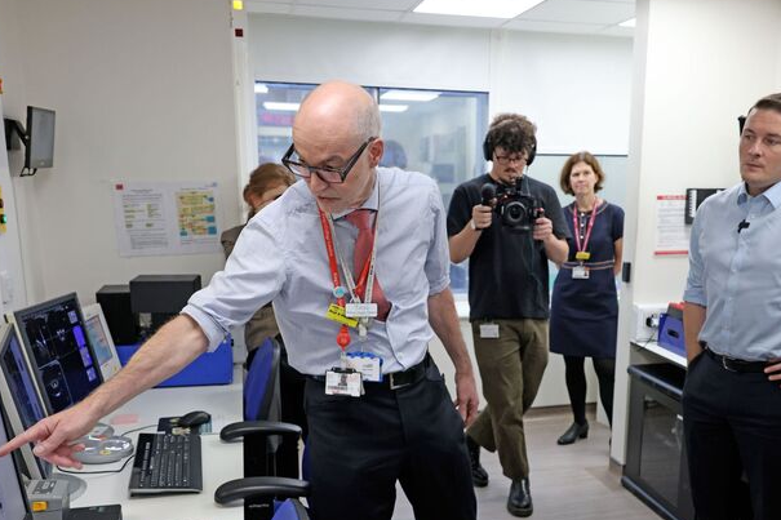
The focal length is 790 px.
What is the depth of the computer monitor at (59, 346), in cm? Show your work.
Endpoints: (43, 302), (80, 401)
Real size ≈ 31.1 cm
Apparent size = √((80 - 43)² + (401 - 302)²) = 106 px
Distance = focal length × real size / apparent size = 790 × 31.1 / 106 = 231.8 cm
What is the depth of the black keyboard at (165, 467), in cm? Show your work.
Endpoints: (132, 463), (202, 463)
Real size ≈ 19.5 cm
Apparent size = 202 - 132 = 70 px
Distance = focal length × real size / apparent size = 790 × 19.5 / 70 = 220.1 cm
